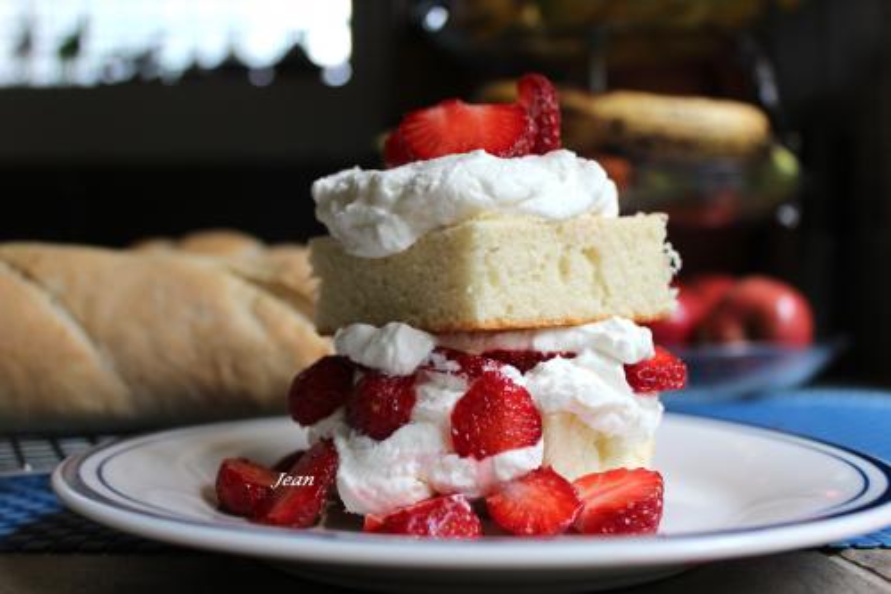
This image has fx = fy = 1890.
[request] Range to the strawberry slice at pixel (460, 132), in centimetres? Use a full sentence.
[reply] The depth of the strawberry slice at pixel (460, 132) is 47.0 centimetres.
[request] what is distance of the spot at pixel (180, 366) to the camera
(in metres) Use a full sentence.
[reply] From the lens, the spot at pixel (180, 366) is about 0.623 metres away.
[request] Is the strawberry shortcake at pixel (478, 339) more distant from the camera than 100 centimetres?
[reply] No
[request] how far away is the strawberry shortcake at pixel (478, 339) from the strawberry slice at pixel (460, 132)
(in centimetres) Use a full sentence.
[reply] The 3D distance between the strawberry slice at pixel (460, 132) and the strawberry shortcake at pixel (478, 339) comes to 5.3 centimetres.
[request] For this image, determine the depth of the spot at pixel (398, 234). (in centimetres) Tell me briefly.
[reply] The depth of the spot at pixel (398, 234) is 45.7 centimetres.
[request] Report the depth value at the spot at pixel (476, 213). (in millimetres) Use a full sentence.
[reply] The spot at pixel (476, 213) has a depth from the camera of 450 millimetres.
